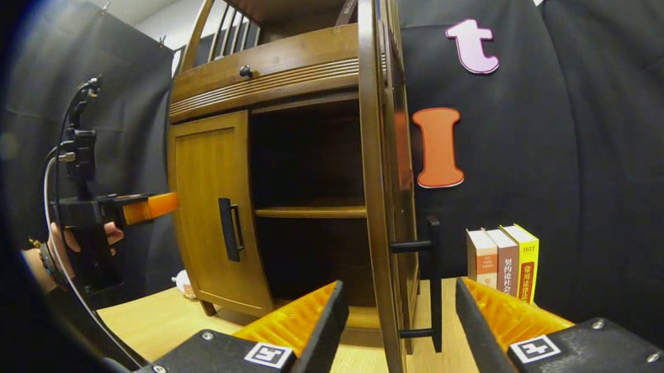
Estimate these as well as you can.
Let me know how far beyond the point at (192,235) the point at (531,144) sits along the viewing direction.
12.7 centimetres.
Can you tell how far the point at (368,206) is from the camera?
15.4 centimetres.
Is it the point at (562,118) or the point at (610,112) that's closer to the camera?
The point at (610,112).
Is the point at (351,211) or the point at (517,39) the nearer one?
The point at (351,211).
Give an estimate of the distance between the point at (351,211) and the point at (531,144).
76.6 centimetres.
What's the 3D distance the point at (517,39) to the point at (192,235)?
137.9 centimetres.
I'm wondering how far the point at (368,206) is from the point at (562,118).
102.4 centimetres.
